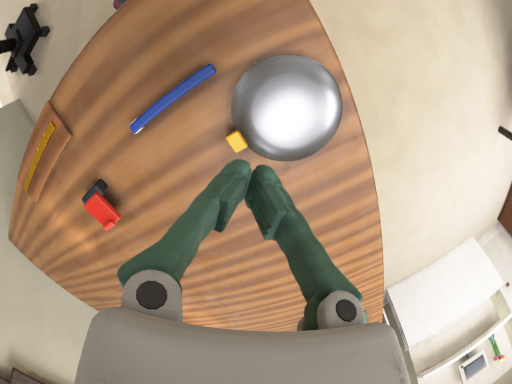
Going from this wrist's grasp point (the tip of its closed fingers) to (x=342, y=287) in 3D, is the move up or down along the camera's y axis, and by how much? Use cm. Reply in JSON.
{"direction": "down", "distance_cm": 4.6}

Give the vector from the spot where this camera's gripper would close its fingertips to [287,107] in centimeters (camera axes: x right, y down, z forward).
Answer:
(4.5, -10.0, 11.3)

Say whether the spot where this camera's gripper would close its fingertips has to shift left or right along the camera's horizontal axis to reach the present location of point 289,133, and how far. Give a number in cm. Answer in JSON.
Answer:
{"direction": "right", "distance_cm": 5.0}

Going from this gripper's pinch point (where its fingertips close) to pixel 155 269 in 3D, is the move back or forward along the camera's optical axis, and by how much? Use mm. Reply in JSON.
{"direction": "back", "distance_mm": 77}

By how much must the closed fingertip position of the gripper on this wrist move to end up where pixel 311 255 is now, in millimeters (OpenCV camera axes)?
(29, 35, -52)

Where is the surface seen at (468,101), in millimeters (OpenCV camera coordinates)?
(1636, -697, 884)

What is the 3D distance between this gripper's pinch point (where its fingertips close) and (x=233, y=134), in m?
0.148

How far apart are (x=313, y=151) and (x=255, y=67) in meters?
0.143

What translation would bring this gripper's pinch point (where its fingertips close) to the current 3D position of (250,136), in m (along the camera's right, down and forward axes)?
(-0.002, -0.067, 0.138)

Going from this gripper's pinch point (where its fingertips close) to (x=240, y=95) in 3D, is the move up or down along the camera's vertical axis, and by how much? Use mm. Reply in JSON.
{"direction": "up", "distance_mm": 113}

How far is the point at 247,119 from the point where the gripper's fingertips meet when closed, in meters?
0.150

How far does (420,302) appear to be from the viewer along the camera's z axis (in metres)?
1.947

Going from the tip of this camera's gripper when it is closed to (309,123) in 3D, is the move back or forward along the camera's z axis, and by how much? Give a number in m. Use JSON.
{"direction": "forward", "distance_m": 0.126}

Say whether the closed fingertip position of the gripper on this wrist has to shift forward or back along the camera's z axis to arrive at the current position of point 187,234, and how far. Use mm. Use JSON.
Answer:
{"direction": "back", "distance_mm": 61}

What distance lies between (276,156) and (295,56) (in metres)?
0.141

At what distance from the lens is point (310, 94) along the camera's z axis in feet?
0.781

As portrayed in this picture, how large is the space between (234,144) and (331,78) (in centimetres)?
15.8

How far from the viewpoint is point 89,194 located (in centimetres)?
30.0

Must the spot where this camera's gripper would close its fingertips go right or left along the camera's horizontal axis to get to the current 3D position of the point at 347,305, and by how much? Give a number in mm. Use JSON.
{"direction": "right", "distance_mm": 38}

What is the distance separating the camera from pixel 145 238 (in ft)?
1.343
